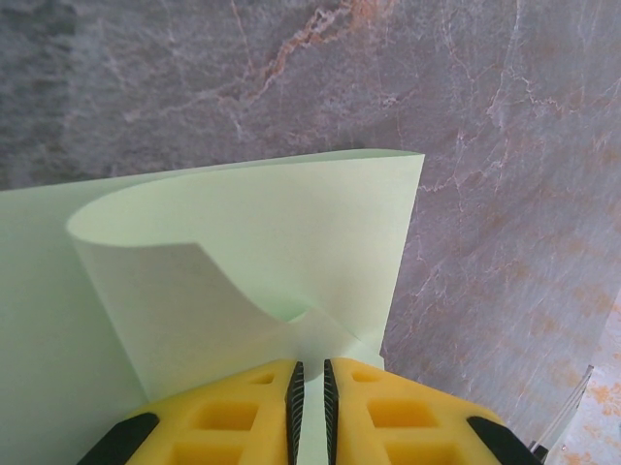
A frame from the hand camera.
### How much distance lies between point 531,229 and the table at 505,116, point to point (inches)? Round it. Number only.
3

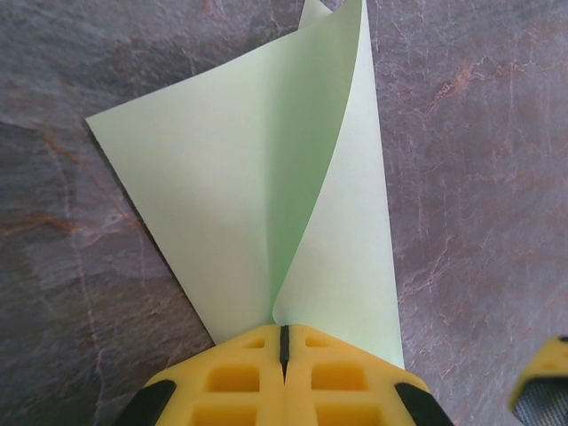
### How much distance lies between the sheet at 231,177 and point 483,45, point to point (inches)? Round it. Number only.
6

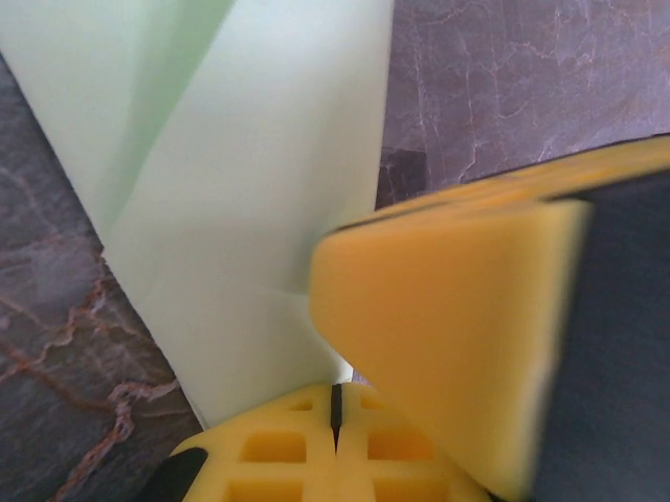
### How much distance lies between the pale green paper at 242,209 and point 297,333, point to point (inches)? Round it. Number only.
1

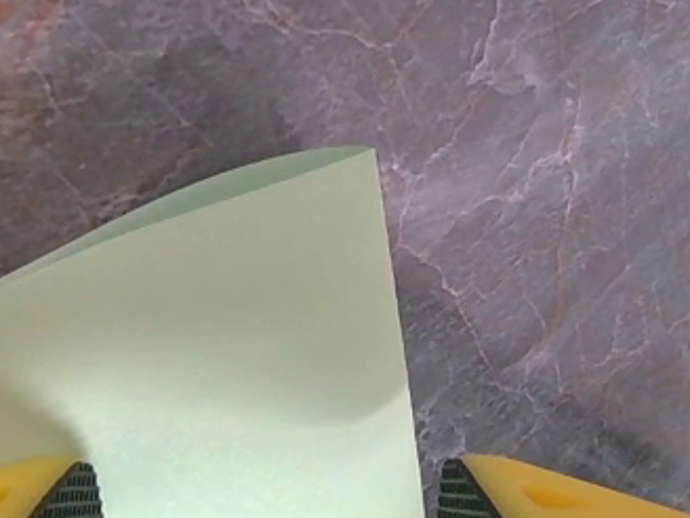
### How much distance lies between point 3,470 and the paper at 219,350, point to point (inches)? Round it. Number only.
1

